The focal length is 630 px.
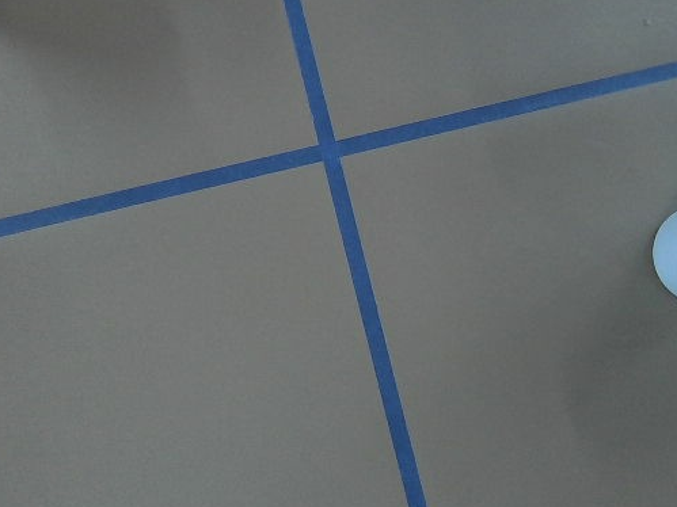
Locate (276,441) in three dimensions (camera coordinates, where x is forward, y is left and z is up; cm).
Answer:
(35.8, 3.5, -10.5)

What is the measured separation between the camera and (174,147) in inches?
14.35

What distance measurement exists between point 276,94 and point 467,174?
0.120 meters

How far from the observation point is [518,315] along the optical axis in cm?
36.1

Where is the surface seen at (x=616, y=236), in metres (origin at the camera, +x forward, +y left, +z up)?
(0.363, -0.164, 0.010)

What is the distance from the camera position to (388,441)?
1.175 ft

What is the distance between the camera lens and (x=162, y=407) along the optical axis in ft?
1.178

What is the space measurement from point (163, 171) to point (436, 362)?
190mm

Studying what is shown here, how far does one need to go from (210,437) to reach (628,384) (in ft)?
0.789

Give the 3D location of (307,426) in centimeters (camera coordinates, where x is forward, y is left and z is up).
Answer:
(35.9, 1.7, -9.7)

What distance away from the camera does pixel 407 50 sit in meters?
0.367

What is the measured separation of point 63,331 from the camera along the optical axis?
361mm

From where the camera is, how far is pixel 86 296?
361 millimetres

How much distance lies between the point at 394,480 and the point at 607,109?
9.83 inches

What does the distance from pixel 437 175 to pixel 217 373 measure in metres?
0.168

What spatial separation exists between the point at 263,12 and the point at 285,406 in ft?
0.744

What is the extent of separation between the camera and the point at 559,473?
35.7 cm

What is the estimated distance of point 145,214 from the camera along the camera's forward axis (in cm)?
36.3
